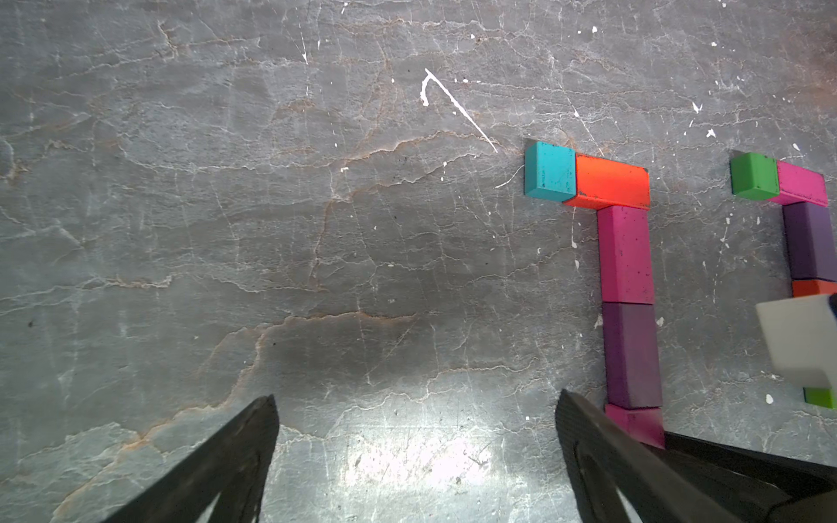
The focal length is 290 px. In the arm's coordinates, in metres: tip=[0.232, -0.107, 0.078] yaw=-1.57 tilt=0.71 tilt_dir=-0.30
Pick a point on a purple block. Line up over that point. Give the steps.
Purple block: at (632, 360)
Where the gripper would land: (386, 375)
Error right in the image ≈ 0.152 m
Error up in the image ≈ 0.003 m
Image right, in the arm's axes = (cos(yaw), sin(yaw)) = (cos(-1.57), sin(-1.57)) = (0.001, -1.000)
Image up, in the arm's axes = (-sin(yaw), cos(yaw)) = (1.000, 0.001)
Move = error right × image right + error up × image up = 0.152 × (0.001, -1.000) + 0.003 × (1.000, 0.001) = (0.003, -0.152) m
Target = tip + move = (0.232, -0.107) + (0.003, -0.152) = (0.235, -0.259) m
Distance to move = √(0.003² + (-0.152)²) = 0.152 m
Already lined up (within 0.02 m)? 0.152 ≥ 0.02, so no
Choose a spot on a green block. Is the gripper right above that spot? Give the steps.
Green block: at (754, 168)
Where the gripper would land: (386, 375)
Error right in the image ≈ 0.294 m
Error up in the image ≈ 0.137 m
Image right, in the arm's axes = (cos(yaw), sin(yaw)) = (cos(-1.57), sin(-1.57)) = (0.001, -1.000)
Image up, in the arm's axes = (-sin(yaw), cos(yaw)) = (1.000, 0.001)
Move = error right × image right + error up × image up = 0.294 × (0.001, -1.000) + 0.137 × (1.000, 0.001) = (0.137, -0.294) m
Target = tip + move = (0.232, -0.107) + (0.137, -0.294) = (0.369, -0.401) m
Distance to move = √(0.137² + (-0.294)²) = 0.324 m
Lined up (within 0.02 m)? 0.324 ≥ 0.02, so no
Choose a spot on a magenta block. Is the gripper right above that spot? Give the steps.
Magenta block: at (623, 222)
Where the gripper would land: (386, 375)
Error right in the image ≈ 0.155 m
Error up in the image ≈ 0.086 m
Image right, in the arm's axes = (cos(yaw), sin(yaw)) = (cos(-1.57), sin(-1.57)) = (0.001, -1.000)
Image up, in the arm's axes = (-sin(yaw), cos(yaw)) = (1.000, 0.001)
Move = error right × image right + error up × image up = 0.155 × (0.001, -1.000) + 0.086 × (1.000, 0.001) = (0.086, -0.155) m
Target = tip + move = (0.232, -0.107) + (0.086, -0.155) = (0.318, -0.262) m
Distance to move = √(0.086² + (-0.155)²) = 0.177 m
Lined up (within 0.02 m)? 0.177 ≥ 0.02, so no
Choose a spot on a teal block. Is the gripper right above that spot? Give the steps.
Teal block: at (550, 160)
Where the gripper would land: (386, 375)
Error right in the image ≈ 0.101 m
Error up in the image ≈ 0.121 m
Image right, in the arm's axes = (cos(yaw), sin(yaw)) = (cos(-1.57), sin(-1.57)) = (0.001, -1.000)
Image up, in the arm's axes = (-sin(yaw), cos(yaw)) = (1.000, 0.001)
Move = error right × image right + error up × image up = 0.101 × (0.001, -1.000) + 0.121 × (1.000, 0.001) = (0.121, -0.101) m
Target = tip + move = (0.232, -0.107) + (0.121, -0.101) = (0.353, -0.208) m
Distance to move = √(0.121² + (-0.101)²) = 0.158 m
Lined up (within 0.02 m)? 0.158 ≥ 0.02, so no
